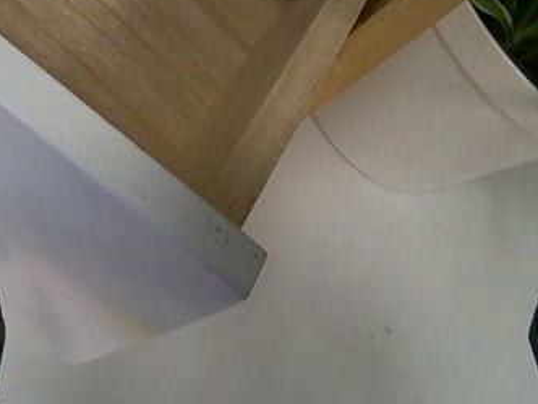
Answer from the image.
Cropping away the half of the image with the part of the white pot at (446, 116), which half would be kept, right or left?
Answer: Left
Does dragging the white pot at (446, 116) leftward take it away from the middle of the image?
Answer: No
